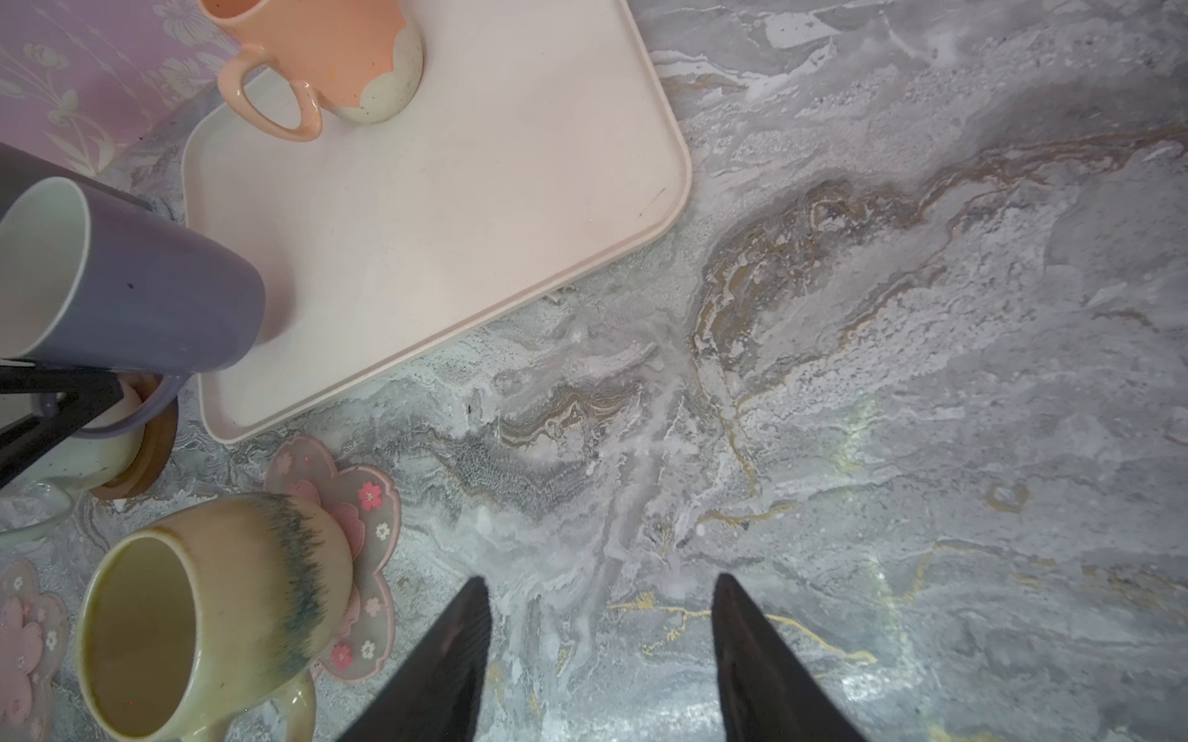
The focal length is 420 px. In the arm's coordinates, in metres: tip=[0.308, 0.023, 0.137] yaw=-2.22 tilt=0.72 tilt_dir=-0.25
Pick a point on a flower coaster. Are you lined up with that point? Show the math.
Flower coaster: at (352, 493)
Spot straight below the gripper: (671, 514)
Offset right in the picture ≈ -0.206 m
Offset up in the picture ≈ 0.004 m
Picture right, in the arm's axes = (cos(yaw), sin(yaw)) = (cos(-2.22), sin(-2.22)) = (-0.605, -0.797)
Picture up, in the arm's axes = (-sin(yaw), cos(yaw)) = (0.797, -0.605)
Move = offset right × picture right + offset up × picture up = -0.206 × (-0.605, -0.797) + 0.004 × (0.797, -0.605) = (0.128, 0.162) m
New position = tip + move = (0.308, 0.023) + (0.128, 0.162) = (0.436, 0.185) m
Length of the move = √(0.128² + 0.162²) = 0.206 m
Lined up (within 0.02 m)? 0.206 ≥ 0.02, so no
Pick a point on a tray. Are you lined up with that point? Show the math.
Tray: at (406, 225)
Spot straight below the gripper: (671, 514)
Offset right in the picture ≈ -0.174 m
Offset up in the picture ≈ 0.172 m
Picture right, in the arm's axes = (cos(yaw), sin(yaw)) = (cos(-2.22), sin(-2.22)) = (-0.605, -0.797)
Picture up, in the arm's axes = (-sin(yaw), cos(yaw)) = (0.797, -0.605)
Move = offset right × picture right + offset up × picture up = -0.174 × (-0.605, -0.797) + 0.172 × (0.797, -0.605) = (0.242, 0.035) m
New position = tip + move = (0.308, 0.023) + (0.242, 0.035) = (0.550, 0.058) m
Length of the move = √(0.242² + 0.035²) = 0.245 m
Lined up (within 0.02 m)? 0.245 ≥ 0.02, so no
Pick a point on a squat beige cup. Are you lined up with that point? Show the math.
Squat beige cup: at (216, 596)
Spot straight below the gripper: (671, 514)
Offset right in the picture ≈ -0.186 m
Offset up in the picture ≈ -0.028 m
Picture right, in the arm's axes = (cos(yaw), sin(yaw)) = (cos(-2.22), sin(-2.22)) = (-0.605, -0.797)
Picture up, in the arm's axes = (-sin(yaw), cos(yaw)) = (0.797, -0.605)
Move = offset right × picture right + offset up × picture up = -0.186 × (-0.605, -0.797) + (-0.028) × (0.797, -0.605) = (0.090, 0.165) m
New position = tip + move = (0.308, 0.023) + (0.090, 0.165) = (0.398, 0.188) m
Length of the move = √(0.090² + 0.165²) = 0.188 m
Lined up (within 0.02 m)? 0.188 ≥ 0.02, so no
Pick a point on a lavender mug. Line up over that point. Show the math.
Lavender mug: at (121, 292)
Spot straight below the gripper: (671, 514)
Offset right in the picture ≈ -0.250 m
Offset up in the picture ≈ 0.101 m
Picture right, in the arm's axes = (cos(yaw), sin(yaw)) = (cos(-2.22), sin(-2.22)) = (-0.605, -0.797)
Picture up, in the arm's axes = (-sin(yaw), cos(yaw)) = (0.797, -0.605)
Move = offset right × picture right + offset up × picture up = -0.250 × (-0.605, -0.797) + 0.101 × (0.797, -0.605) = (0.232, 0.138) m
New position = tip + move = (0.308, 0.023) + (0.232, 0.138) = (0.540, 0.161) m
Length of the move = √(0.232² + 0.138²) = 0.270 m
Lined up before moving (within 0.02 m)? 0.270 ≥ 0.02, so no
